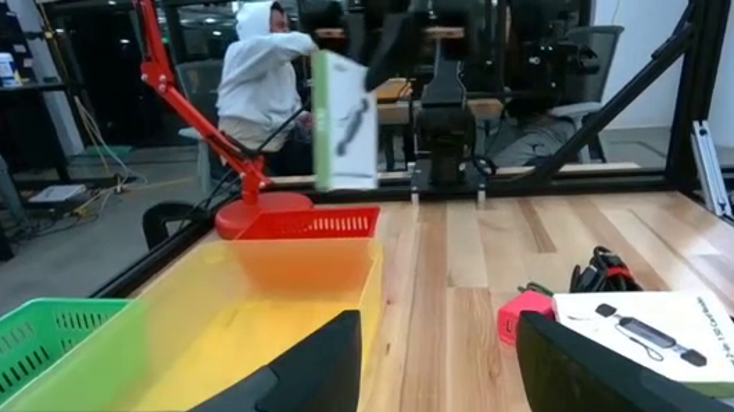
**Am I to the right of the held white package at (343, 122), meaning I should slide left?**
Yes.

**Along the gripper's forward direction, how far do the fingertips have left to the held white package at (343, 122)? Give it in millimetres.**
321 mm.

